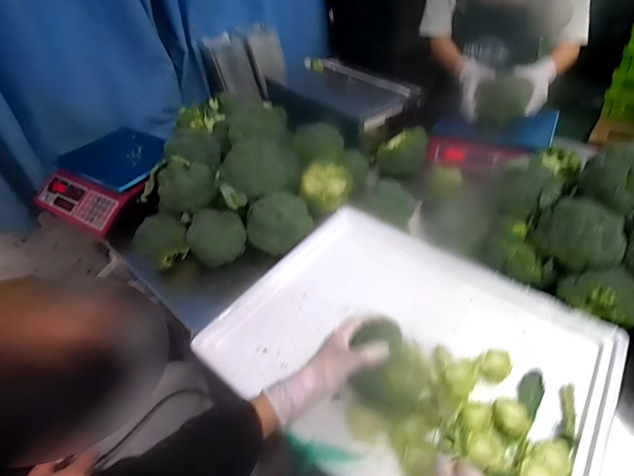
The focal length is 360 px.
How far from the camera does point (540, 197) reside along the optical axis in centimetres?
57.5

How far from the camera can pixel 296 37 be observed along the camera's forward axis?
153.7cm

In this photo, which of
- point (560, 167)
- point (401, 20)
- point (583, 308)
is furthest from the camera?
point (401, 20)

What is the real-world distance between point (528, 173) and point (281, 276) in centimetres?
48.0

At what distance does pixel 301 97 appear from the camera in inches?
48.61

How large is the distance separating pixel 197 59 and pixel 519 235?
48.23 inches

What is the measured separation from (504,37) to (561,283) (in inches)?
32.96

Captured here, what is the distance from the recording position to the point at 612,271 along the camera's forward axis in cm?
53.1

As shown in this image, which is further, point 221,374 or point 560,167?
point 560,167

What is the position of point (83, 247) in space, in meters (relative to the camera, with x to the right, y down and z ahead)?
(-0.832, 0.034, 1.365)

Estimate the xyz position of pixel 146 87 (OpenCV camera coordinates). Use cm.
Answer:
(-55.8, -49.9, 123.4)

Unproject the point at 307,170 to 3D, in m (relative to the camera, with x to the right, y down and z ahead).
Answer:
(-0.020, -0.160, 0.851)

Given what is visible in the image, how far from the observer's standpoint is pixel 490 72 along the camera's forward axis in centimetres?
88.8

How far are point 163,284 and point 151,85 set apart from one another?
0.770 m

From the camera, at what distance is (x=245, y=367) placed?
0.561m

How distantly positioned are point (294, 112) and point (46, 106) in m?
0.712

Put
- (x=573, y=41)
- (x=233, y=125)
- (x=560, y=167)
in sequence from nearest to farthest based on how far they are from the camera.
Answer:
(x=560, y=167) → (x=233, y=125) → (x=573, y=41)

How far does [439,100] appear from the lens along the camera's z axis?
1.103 metres

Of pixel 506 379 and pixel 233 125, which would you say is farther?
pixel 233 125

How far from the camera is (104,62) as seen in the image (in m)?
1.156

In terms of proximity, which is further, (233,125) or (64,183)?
(64,183)

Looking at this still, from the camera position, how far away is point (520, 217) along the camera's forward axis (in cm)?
61.0

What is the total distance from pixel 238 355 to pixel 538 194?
570 millimetres
